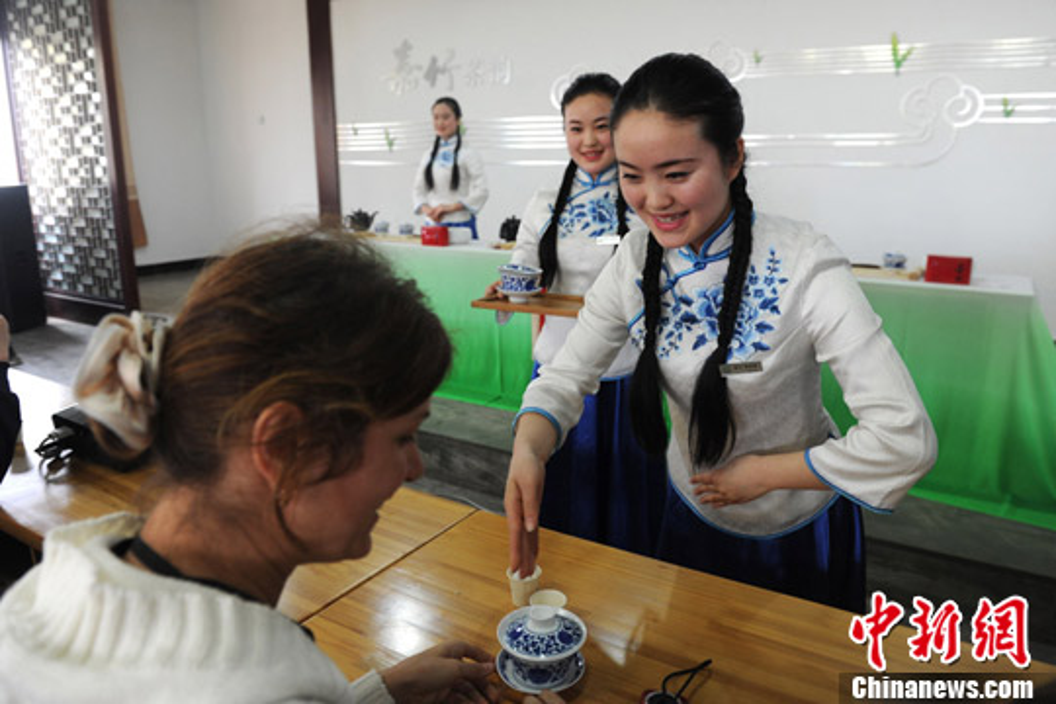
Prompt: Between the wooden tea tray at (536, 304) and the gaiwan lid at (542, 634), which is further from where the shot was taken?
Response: the wooden tea tray

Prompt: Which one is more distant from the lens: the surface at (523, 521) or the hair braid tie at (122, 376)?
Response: the surface at (523, 521)

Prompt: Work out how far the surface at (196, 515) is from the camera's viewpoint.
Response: 82 centimetres

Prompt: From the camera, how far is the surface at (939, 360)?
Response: 245 centimetres

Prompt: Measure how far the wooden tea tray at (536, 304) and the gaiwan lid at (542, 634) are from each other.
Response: 110 centimetres

